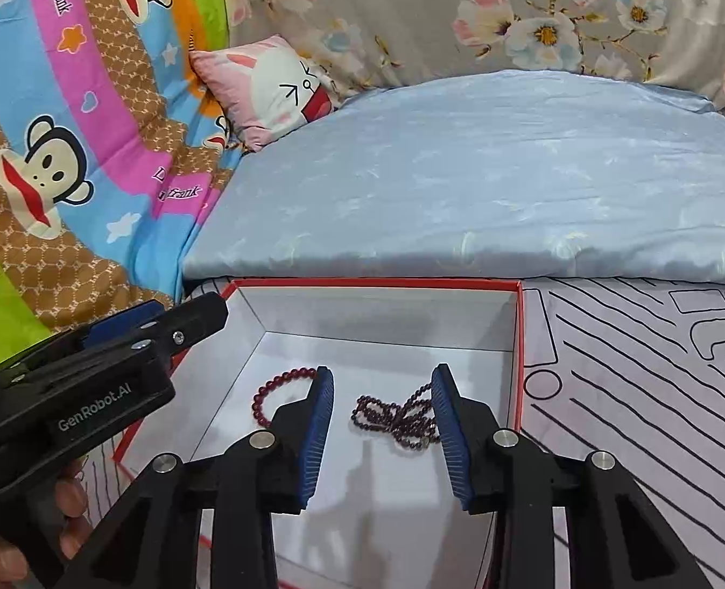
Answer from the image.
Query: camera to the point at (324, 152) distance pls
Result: 56.4 cm or so.
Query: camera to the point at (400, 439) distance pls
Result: 19.4 cm or so.
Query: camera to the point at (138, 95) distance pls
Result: 47.9 cm or so.
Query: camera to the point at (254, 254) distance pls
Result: 35.9 cm or so.
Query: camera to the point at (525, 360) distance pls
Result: 21.0 cm or so.
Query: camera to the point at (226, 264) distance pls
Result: 37.5 cm or so.
